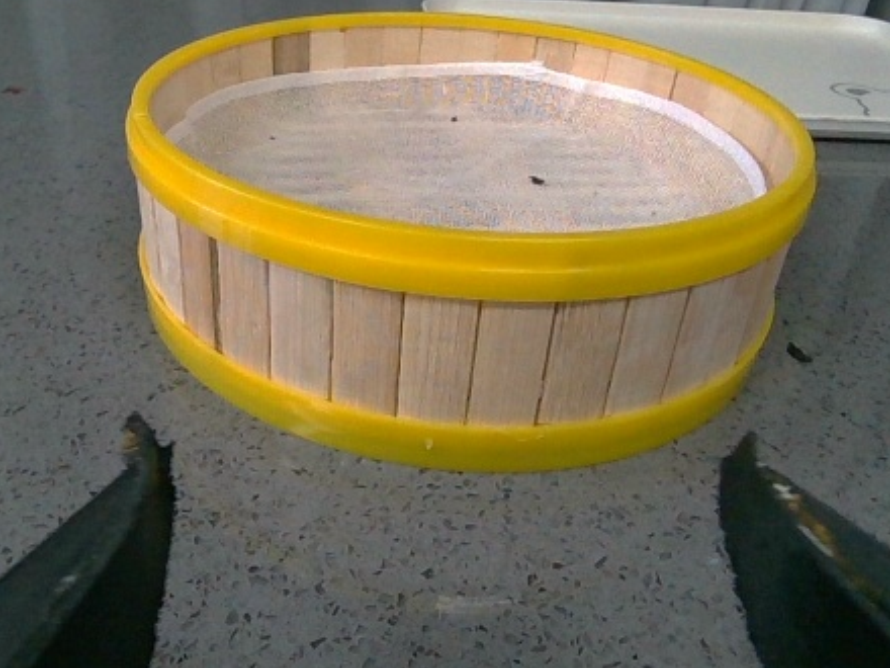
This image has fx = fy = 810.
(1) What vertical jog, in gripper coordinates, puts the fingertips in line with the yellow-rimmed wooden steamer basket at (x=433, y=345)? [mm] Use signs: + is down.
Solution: 33
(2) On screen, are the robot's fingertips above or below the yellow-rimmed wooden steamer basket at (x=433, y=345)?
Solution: below
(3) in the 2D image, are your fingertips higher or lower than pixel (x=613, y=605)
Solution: higher
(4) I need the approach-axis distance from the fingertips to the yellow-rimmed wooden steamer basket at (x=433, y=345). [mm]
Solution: 84
